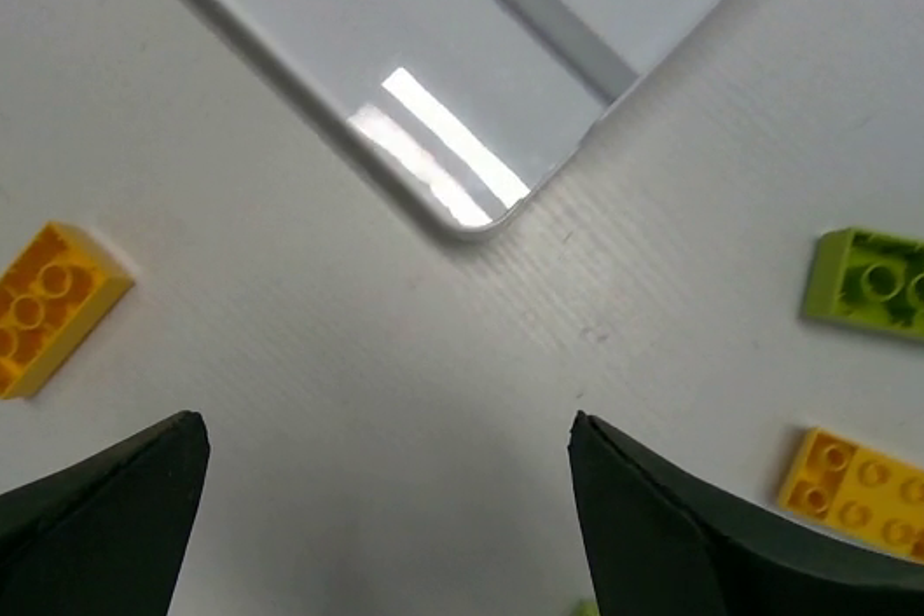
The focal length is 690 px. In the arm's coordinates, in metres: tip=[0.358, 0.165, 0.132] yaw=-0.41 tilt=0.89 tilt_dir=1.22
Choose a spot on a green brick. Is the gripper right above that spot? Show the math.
Green brick: pixel (875, 281)
Spot straight below the gripper: (423, 395)
Offset right in the image ≈ 0.162 m
Offset up in the image ≈ 0.044 m
Image right, in the arm's axes = (cos(yaw), sin(yaw)) = (cos(-0.41), sin(-0.41)) = (0.917, -0.399)
Image up, in the arm's axes = (-sin(yaw), cos(yaw)) = (0.399, 0.917)
Move = offset right × image right + offset up × image up = 0.162 × (0.917, -0.399) + 0.044 × (0.399, 0.917) = (0.166, -0.024) m
Goal = tip + move = (0.358, 0.165) + (0.166, -0.024) = (0.524, 0.141) m
Length of the move = √(0.166² + (-0.024)²) = 0.168 m
Lined up (within 0.02 m)? 0.168 ≥ 0.02, so no
